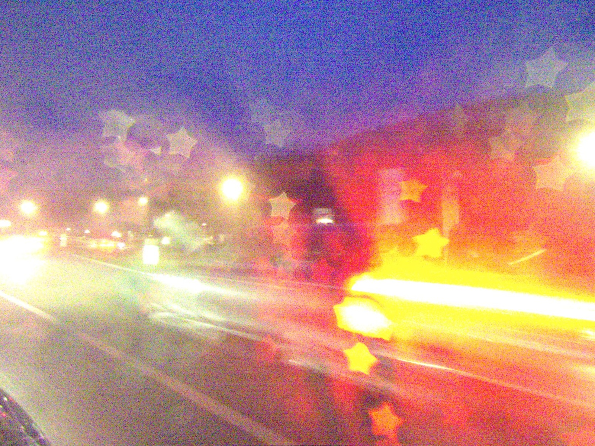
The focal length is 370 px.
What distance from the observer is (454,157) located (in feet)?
235

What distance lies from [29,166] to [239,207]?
46.8m

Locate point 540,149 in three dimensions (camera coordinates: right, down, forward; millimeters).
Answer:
(47828, -13931, 72172)

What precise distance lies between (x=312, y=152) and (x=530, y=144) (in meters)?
41.6

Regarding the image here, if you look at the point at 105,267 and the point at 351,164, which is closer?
the point at 105,267

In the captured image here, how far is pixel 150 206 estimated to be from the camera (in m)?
70.4

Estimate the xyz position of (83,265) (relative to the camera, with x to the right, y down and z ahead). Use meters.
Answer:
(-9.39, 1.80, 16.41)

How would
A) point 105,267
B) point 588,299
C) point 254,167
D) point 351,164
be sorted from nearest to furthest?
point 588,299 < point 105,267 < point 351,164 < point 254,167

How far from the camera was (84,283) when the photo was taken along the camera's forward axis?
35.3ft

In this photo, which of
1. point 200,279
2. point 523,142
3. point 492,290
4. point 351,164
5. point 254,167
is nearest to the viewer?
point 200,279

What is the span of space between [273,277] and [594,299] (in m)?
8.58

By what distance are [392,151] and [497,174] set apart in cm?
4202

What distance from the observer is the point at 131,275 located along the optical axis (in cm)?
1251

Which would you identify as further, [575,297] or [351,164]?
[351,164]

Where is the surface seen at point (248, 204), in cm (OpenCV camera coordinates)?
(-667, -245, 5101)

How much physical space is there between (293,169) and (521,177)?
1812 inches

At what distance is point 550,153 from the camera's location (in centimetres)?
7058

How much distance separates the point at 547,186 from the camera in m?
72.3

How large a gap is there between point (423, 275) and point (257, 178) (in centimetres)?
2670

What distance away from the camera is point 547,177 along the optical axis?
7187 centimetres

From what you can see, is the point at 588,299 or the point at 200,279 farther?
the point at 200,279

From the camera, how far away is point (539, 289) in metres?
2.31

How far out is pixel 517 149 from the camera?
68.6 meters
